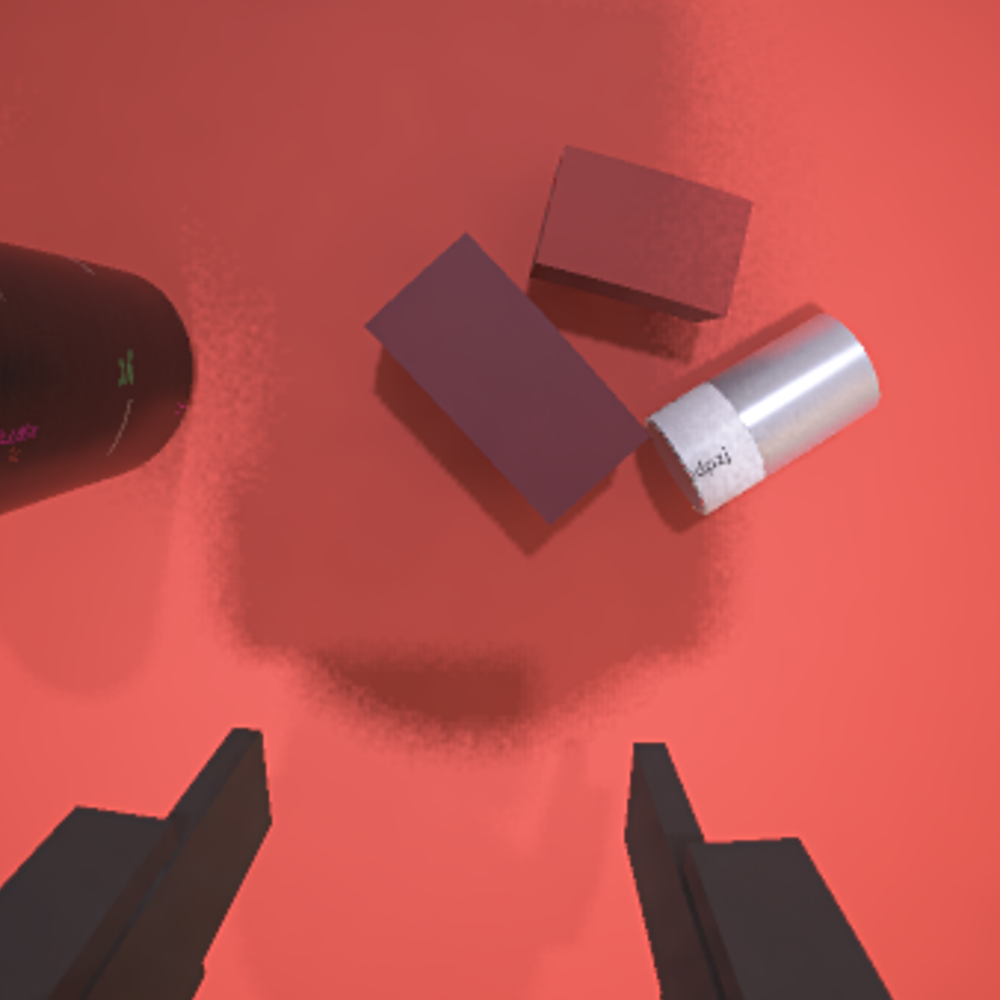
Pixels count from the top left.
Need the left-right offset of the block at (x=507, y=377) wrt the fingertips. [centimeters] For the block at (x=507, y=377): 1.1 cm to the right.
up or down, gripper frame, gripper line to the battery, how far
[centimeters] Target offset 6.6 cm up.
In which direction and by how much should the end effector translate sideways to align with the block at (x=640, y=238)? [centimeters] About 3.9 cm to the right, I think.
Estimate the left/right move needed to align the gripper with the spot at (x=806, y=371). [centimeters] 7.6 cm to the right to line up with the spot at (x=806, y=371).
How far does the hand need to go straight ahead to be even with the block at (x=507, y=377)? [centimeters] Roughly 3.1 cm ahead of the tips.
